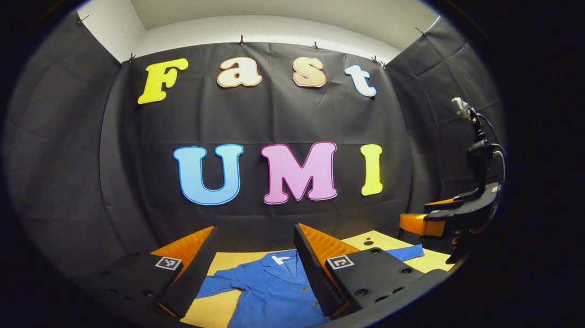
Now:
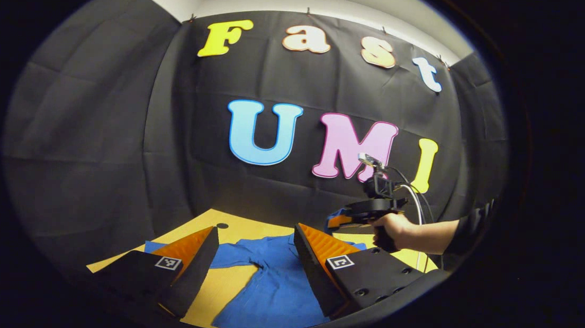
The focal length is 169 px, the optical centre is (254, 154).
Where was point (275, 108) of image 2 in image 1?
[217, 150]
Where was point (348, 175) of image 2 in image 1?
[298, 197]
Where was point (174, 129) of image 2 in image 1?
[128, 180]
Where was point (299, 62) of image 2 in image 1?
[234, 99]
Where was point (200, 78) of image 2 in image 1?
[143, 128]
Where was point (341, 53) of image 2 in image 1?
[273, 81]
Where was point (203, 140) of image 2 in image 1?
[157, 188]
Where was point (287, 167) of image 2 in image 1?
[240, 201]
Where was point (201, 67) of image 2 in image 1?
[143, 115]
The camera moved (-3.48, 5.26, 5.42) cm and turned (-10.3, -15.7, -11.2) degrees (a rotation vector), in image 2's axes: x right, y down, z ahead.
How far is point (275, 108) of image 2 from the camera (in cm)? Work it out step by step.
Same point in image 1: (217, 150)
Lens distortion: too large to triangulate
Depth by eye ≈ 70.6 cm
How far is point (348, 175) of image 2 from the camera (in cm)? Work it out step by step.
Same point in image 1: (298, 197)
Lens distortion: too large to triangulate
Depth by eye ≈ 65.4 cm
